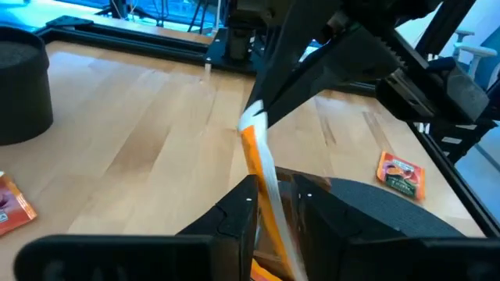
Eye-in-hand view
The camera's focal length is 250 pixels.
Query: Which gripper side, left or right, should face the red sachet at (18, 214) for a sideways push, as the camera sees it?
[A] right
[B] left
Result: B
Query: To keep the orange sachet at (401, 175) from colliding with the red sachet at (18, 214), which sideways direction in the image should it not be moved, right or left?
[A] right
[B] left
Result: B
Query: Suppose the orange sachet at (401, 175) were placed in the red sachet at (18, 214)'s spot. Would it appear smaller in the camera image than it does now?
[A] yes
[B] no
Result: B
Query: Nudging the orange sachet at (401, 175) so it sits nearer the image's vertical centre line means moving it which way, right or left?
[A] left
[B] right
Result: A
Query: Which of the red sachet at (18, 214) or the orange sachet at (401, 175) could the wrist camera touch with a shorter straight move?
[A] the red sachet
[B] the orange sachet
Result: A
